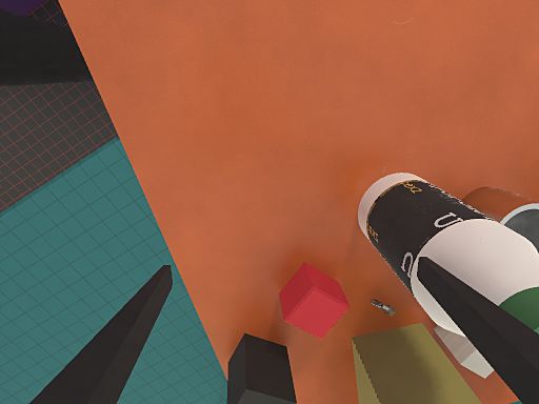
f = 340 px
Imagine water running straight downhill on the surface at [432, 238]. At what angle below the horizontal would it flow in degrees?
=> 89
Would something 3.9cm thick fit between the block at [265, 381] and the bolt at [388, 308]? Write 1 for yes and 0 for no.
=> 1
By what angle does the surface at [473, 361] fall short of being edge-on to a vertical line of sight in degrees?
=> 89
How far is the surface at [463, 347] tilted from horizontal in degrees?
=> 90
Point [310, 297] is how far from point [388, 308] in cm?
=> 7.4
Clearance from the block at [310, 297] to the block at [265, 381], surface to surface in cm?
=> 3.5
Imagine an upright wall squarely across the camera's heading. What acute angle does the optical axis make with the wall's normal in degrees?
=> 68
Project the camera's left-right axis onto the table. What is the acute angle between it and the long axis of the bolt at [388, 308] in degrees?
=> 33
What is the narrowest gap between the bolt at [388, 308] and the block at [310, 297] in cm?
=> 2.9
